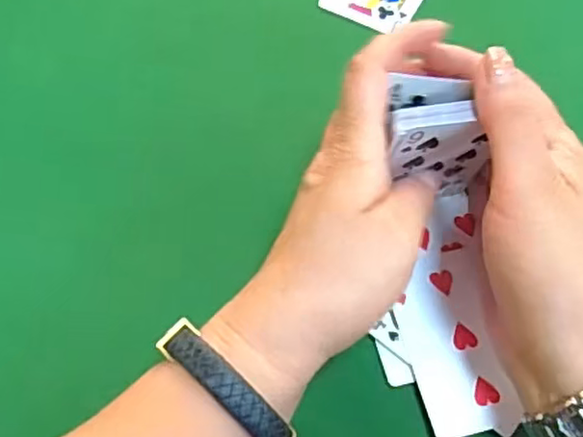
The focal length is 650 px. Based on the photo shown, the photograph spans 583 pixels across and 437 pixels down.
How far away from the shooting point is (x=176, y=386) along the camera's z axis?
24.8 cm

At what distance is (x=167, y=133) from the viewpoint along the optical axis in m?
0.389

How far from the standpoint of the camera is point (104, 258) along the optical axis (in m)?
0.364

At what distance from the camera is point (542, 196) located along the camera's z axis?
24.1cm

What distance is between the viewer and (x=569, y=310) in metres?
0.233

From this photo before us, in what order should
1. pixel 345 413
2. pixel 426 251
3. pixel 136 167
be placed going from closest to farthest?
pixel 345 413 < pixel 426 251 < pixel 136 167

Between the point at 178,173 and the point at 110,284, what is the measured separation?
0.249ft

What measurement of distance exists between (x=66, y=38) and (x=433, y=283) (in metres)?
0.261

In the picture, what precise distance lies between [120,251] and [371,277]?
0.176 meters

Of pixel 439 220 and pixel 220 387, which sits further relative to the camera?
pixel 439 220

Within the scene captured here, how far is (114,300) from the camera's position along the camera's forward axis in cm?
35.7

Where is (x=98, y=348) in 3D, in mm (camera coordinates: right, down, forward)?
(-100, 68, 342)

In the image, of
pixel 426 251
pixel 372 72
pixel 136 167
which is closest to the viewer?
pixel 372 72

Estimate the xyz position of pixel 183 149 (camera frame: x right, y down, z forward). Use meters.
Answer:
(-0.064, -0.041, 0.390)

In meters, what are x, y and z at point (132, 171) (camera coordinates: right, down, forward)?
(-0.093, -0.027, 0.382)

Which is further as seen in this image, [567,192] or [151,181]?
[151,181]

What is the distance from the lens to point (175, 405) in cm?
24.2

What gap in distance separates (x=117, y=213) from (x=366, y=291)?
0.186 metres

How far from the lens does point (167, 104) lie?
0.393 m

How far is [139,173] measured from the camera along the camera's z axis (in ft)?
1.255

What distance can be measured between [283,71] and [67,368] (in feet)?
0.691

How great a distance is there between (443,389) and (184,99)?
225 mm

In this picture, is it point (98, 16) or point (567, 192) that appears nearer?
point (567, 192)
